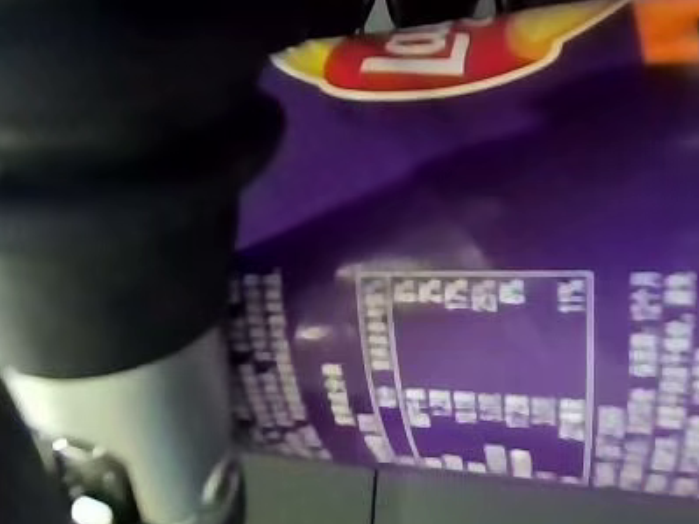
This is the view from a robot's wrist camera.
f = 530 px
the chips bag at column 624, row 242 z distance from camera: 6.6 cm.
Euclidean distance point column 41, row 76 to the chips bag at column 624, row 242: 6.5 cm.
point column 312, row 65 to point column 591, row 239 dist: 5.0 cm.
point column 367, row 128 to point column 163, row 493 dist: 6.0 cm.
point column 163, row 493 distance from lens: 7.7 cm.
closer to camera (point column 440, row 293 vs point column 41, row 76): Point column 41, row 76.
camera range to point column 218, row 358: 7.4 cm.
